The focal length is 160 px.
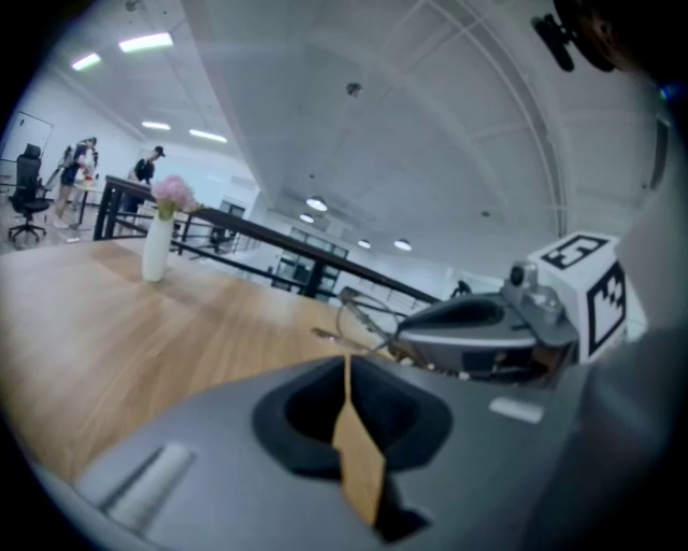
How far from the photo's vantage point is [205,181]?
3.433 m

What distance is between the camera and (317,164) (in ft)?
12.037

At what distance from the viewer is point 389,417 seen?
6.2cm

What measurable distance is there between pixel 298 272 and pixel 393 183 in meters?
5.156

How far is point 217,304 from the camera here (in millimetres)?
383

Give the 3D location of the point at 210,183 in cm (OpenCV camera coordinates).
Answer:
(-396.4, -268.5, 353.0)

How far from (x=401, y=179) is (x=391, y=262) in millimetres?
4053

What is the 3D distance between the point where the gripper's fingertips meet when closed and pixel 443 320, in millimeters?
87

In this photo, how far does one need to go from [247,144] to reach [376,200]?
3.670 meters

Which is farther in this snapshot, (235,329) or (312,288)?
(312,288)

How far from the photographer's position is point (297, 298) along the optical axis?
2.355 feet

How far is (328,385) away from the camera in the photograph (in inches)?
3.17

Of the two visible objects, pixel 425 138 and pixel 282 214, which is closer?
pixel 425 138

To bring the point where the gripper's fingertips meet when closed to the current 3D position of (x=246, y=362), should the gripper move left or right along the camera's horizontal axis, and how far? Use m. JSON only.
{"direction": "left", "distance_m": 0.192}

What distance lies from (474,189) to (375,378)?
427.1cm

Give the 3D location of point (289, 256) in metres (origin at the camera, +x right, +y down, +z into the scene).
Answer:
(-2.445, -0.808, 6.815)

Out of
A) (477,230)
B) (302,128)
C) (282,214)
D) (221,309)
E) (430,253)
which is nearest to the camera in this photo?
(221,309)

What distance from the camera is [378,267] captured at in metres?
7.307

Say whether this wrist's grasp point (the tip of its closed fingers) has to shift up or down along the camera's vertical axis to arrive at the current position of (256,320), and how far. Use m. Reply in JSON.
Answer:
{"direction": "down", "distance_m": 0.070}

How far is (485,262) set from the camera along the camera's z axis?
179.69 inches

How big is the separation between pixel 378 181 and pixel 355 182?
0.691 metres

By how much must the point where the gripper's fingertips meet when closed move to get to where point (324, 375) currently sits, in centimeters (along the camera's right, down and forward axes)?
(-2.0, 0.1, -3.1)

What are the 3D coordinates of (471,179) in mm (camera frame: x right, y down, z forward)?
(2555, -1958, 2520)

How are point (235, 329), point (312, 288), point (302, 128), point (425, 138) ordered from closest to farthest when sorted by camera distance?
point (235, 329) < point (312, 288) < point (425, 138) < point (302, 128)

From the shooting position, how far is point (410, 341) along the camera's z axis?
0.386 ft

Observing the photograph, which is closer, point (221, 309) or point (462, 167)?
point (221, 309)

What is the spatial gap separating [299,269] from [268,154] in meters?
4.871
